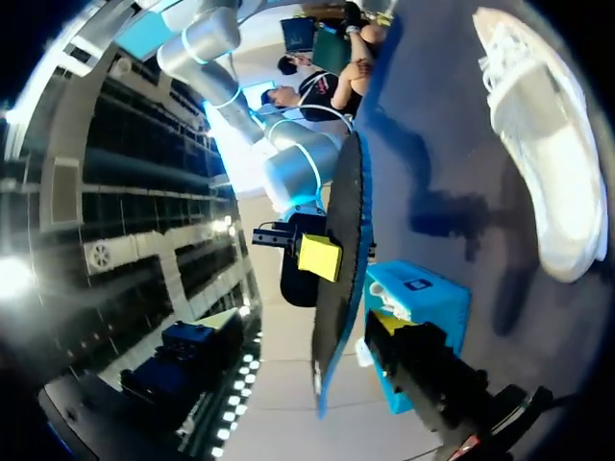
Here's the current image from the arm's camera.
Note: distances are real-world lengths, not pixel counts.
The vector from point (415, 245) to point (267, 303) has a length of 261.9 centimeters.
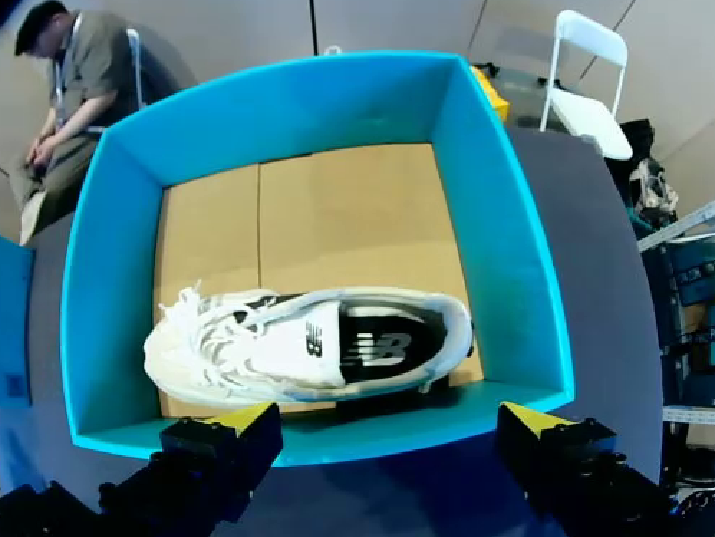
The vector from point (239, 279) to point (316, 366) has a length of 17.0 centimeters.
